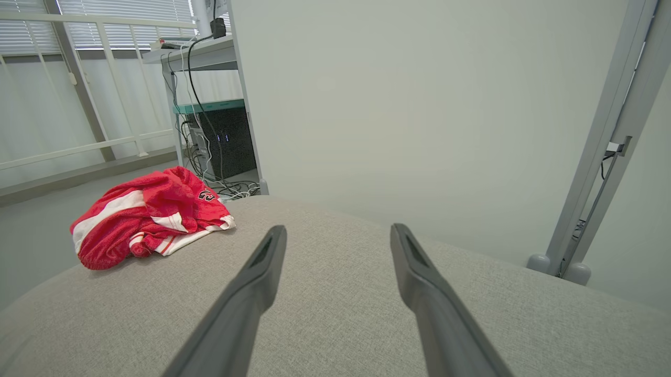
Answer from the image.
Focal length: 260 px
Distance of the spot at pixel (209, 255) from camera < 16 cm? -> no
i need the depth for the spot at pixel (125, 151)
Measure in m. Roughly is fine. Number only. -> 2.26
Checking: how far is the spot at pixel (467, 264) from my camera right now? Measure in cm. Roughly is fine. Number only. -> 34
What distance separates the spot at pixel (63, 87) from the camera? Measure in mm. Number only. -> 1866
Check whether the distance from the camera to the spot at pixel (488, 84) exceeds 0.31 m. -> yes
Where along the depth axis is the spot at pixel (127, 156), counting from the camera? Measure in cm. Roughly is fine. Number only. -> 229
